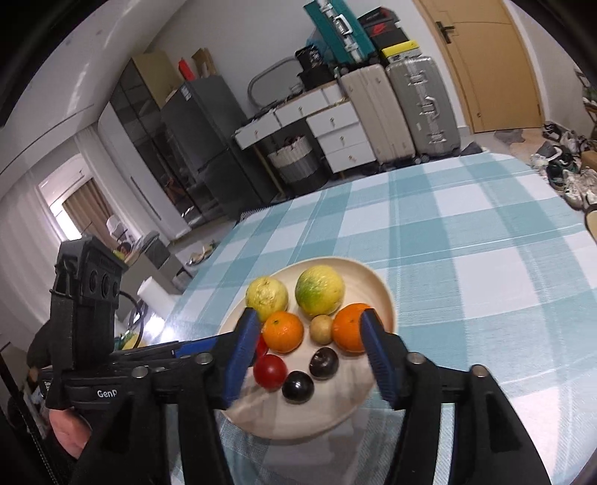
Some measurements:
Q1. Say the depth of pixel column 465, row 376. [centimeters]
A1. 6.6 centimeters

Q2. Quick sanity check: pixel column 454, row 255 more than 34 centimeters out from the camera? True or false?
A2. false

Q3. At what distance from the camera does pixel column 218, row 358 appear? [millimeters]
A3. 79 millimeters

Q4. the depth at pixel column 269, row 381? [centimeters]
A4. 16.5 centimeters

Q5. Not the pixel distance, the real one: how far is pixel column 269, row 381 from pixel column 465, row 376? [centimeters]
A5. 14.6 centimeters

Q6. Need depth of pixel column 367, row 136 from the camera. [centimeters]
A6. 144.4 centimeters

